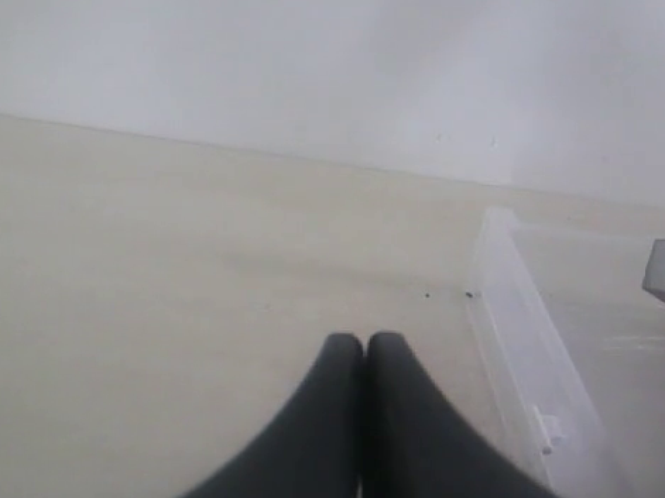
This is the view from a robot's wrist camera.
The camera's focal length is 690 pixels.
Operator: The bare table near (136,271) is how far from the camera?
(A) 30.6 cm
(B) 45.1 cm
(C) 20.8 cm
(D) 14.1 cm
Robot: B
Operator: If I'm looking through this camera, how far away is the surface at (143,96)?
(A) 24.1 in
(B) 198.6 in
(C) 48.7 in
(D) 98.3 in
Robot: A
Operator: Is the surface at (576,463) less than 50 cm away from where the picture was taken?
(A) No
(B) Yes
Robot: B
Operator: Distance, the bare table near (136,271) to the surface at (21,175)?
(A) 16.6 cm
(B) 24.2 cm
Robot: A
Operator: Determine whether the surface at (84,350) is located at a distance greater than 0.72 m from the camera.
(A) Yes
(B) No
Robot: B
